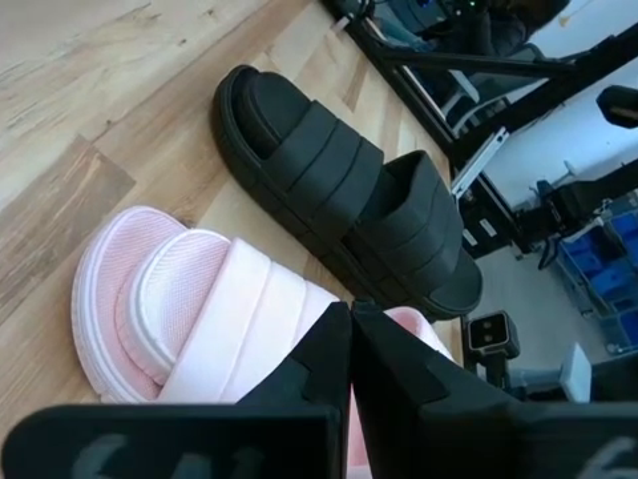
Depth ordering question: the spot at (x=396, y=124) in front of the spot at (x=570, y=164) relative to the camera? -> Yep
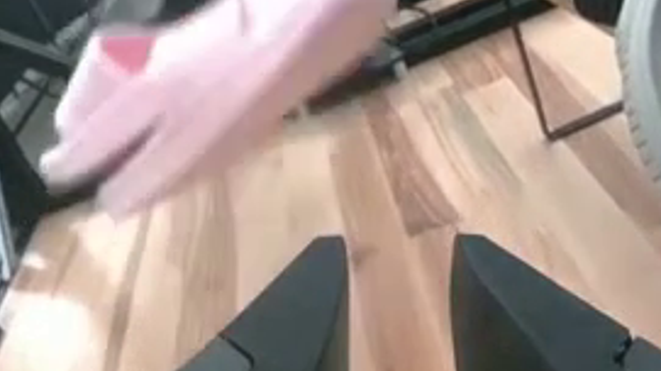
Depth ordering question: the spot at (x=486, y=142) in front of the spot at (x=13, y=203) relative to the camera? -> Yep
